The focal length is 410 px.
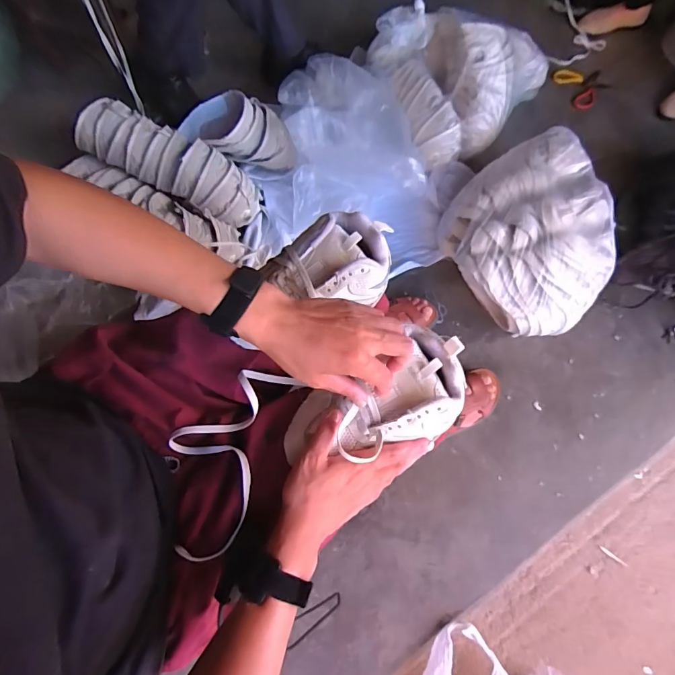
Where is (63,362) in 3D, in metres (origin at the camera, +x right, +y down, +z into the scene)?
(-0.308, 0.028, 0.461)

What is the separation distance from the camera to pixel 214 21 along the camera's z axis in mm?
1106

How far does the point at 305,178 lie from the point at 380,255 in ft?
1.813

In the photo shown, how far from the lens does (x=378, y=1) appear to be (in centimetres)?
130.4

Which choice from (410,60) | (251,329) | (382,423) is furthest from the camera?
(410,60)

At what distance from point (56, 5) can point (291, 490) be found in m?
1.147

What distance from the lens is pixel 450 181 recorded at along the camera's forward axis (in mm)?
1109

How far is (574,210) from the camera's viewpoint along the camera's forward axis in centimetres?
90.0

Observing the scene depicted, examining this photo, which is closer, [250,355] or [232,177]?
[250,355]

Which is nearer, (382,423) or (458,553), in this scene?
(382,423)

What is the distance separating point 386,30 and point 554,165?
1.755 ft

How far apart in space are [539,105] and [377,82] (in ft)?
2.043

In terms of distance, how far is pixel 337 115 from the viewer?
94.7 centimetres

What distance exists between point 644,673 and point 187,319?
1064mm

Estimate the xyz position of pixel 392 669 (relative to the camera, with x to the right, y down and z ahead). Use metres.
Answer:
(0.102, 0.615, 0.761)

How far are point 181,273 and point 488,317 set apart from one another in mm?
824

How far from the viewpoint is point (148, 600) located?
398 mm

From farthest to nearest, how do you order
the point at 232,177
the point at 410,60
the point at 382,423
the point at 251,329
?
the point at 410,60
the point at 232,177
the point at 382,423
the point at 251,329

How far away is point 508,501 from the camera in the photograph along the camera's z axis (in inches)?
34.36

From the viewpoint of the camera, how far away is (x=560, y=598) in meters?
0.838

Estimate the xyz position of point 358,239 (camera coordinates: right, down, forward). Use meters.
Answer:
(0.025, -0.116, 0.485)

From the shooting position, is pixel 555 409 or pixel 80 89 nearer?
pixel 555 409

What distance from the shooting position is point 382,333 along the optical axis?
38.4 centimetres
